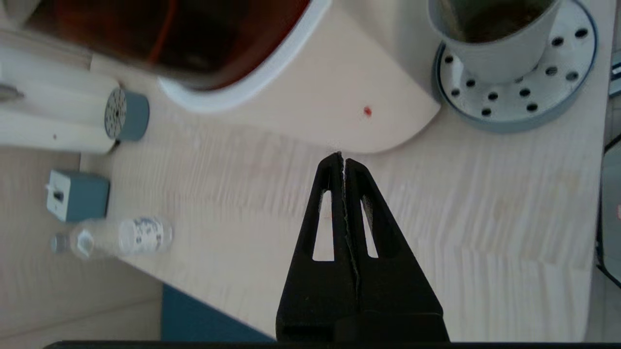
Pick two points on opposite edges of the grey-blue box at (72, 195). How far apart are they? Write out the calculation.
Actual span ≈ 14.9 cm
Endpoints: (47, 193), (108, 200)
Span in the image = √((108 - 47)² + (200 - 193)²) = 61 px
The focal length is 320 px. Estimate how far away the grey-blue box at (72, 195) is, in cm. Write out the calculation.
Depth = focal length · actual span / span in the image = 320 · 14.9 / 61 = 78.2 cm
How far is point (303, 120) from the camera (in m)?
0.240
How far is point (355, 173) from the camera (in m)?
0.114
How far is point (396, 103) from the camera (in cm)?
26.9
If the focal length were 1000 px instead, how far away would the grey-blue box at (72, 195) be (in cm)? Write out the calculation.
Depth = focal length · actual span / span in the image = 1000 · 14.9 / 61 = 244.3 cm
